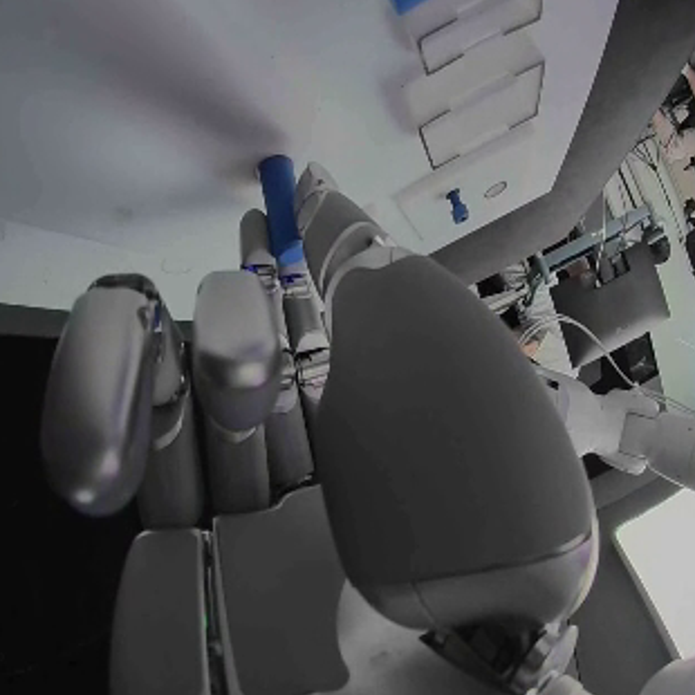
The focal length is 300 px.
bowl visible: no
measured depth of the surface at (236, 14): 68 millimeters
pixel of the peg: (281, 198)
